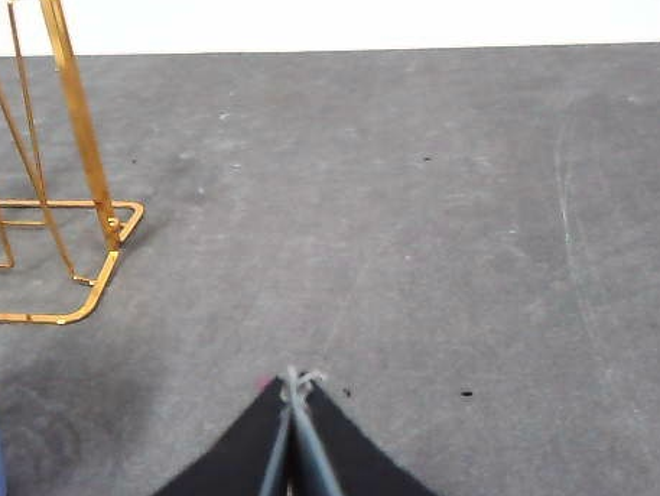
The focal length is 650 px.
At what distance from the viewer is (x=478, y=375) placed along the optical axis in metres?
0.296

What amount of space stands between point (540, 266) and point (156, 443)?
227mm

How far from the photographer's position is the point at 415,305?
13.37 inches

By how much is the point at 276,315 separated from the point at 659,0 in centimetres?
59.4

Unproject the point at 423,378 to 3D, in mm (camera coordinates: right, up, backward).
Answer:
(42, -59, -296)

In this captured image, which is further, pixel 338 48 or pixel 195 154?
pixel 338 48

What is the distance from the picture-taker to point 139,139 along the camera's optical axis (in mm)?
532

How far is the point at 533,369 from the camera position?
300 mm

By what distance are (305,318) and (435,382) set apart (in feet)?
0.248

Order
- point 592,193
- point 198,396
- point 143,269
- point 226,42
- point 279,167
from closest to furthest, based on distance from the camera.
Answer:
1. point 198,396
2. point 143,269
3. point 592,193
4. point 279,167
5. point 226,42

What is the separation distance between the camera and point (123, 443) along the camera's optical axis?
0.869 feet

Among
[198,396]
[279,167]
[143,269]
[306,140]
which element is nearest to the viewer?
[198,396]

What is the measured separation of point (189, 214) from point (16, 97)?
0.314 m

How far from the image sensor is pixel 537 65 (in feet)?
2.174

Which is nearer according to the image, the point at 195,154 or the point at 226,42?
the point at 195,154

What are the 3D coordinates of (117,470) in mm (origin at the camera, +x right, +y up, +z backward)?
(-84, -88, -253)

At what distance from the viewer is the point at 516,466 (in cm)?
25.5

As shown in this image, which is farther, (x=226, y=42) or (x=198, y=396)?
(x=226, y=42)

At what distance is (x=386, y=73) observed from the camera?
25.95 inches

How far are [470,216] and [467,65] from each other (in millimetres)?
305

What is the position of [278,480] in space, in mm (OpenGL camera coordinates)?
(-8, -37, -101)

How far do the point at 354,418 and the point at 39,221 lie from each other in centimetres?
25.6

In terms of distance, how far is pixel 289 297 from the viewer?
0.348m
